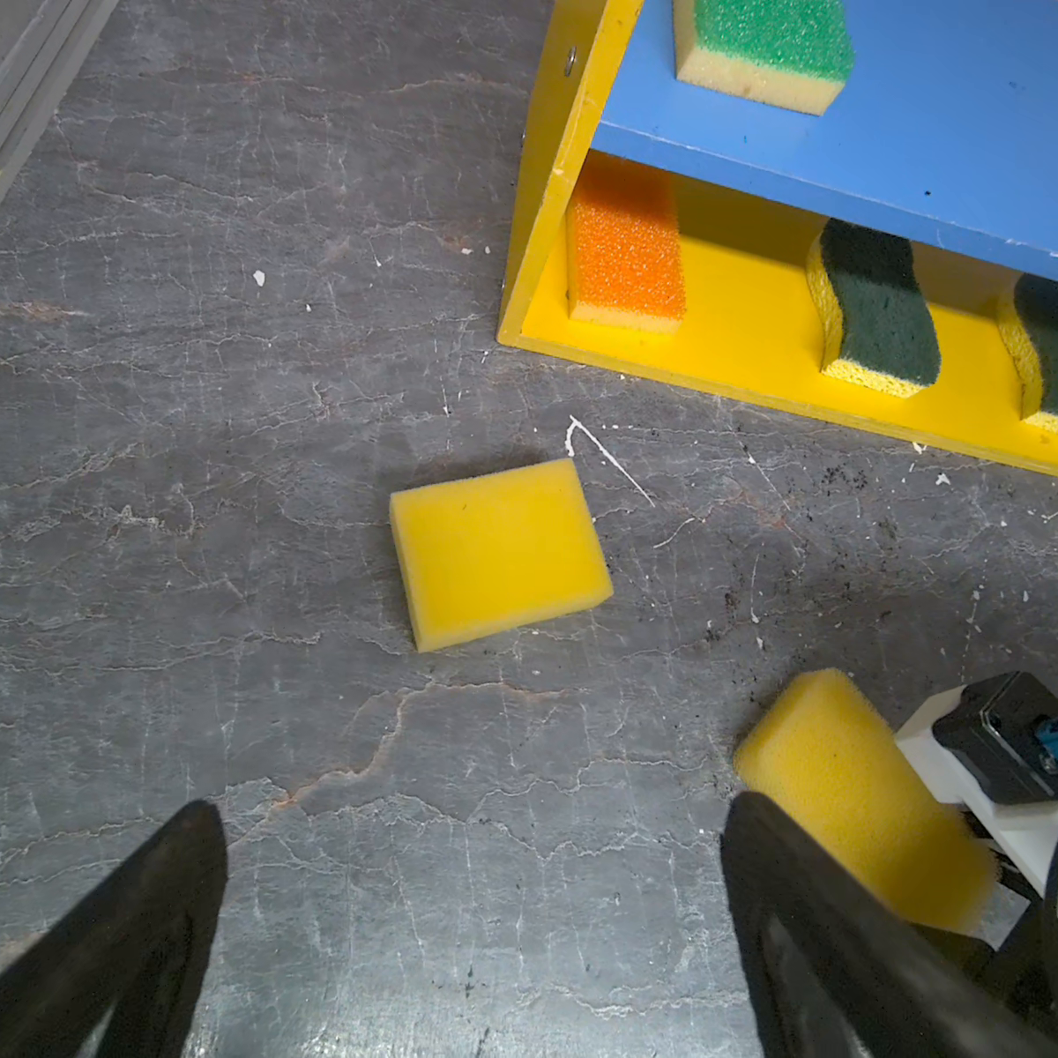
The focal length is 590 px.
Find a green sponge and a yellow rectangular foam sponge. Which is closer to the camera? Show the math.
Green sponge: pixel (881, 336), depth: about 37.7 cm
Yellow rectangular foam sponge: pixel (499, 553), depth: about 28.7 cm
Compare the depths: 28.7 < 37.7
Closer: yellow rectangular foam sponge
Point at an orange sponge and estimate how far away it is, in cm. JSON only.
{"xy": [622, 218], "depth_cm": 37.4}
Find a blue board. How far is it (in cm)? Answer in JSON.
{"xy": [1034, 137], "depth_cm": 28.8}
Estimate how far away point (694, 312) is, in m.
0.39
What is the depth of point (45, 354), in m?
0.31
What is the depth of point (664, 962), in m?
0.27
